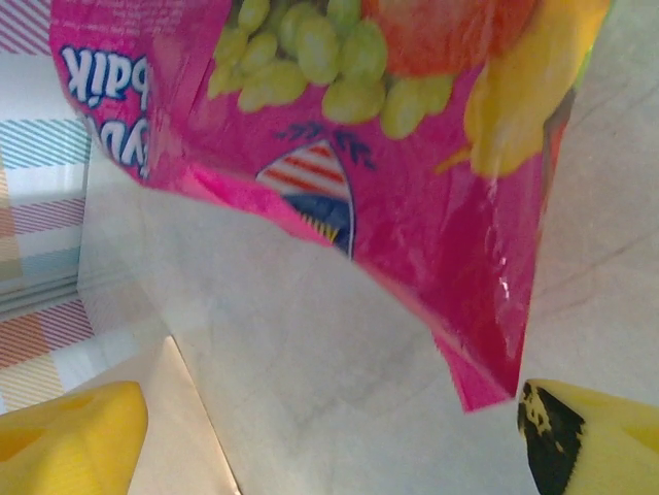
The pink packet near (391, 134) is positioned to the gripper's right.
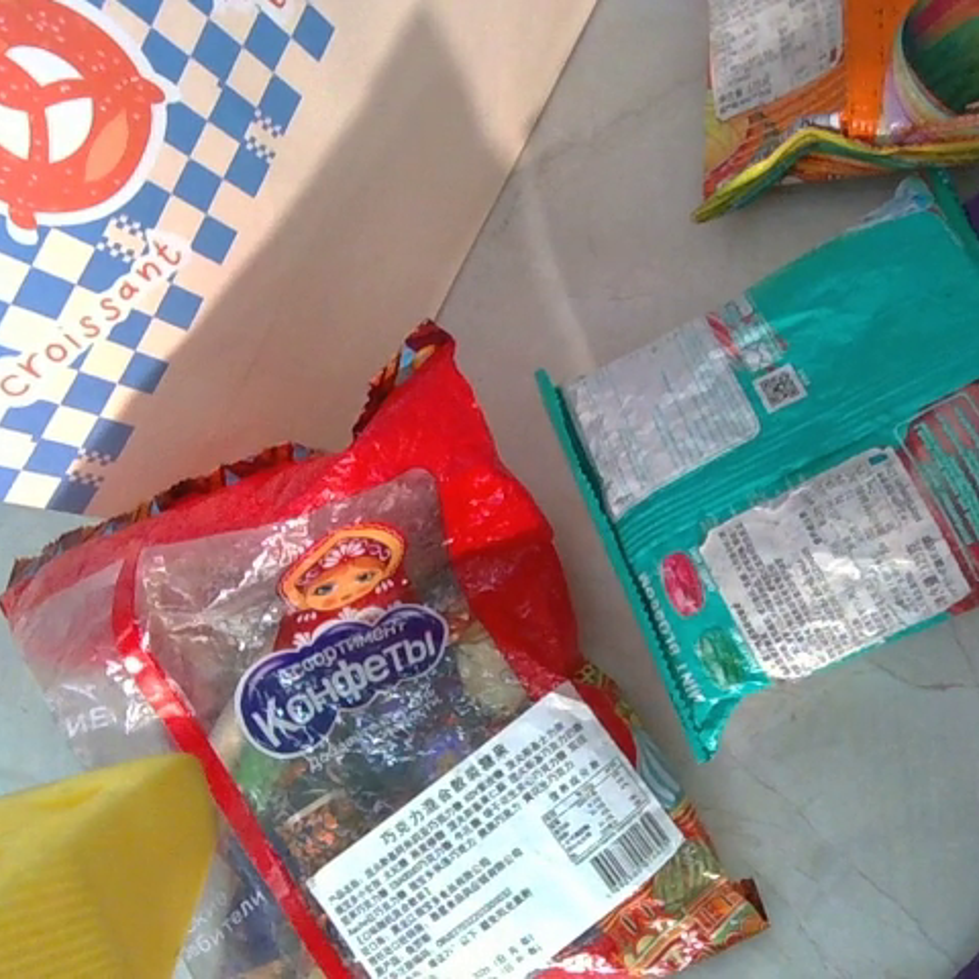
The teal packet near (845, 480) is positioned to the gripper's right.
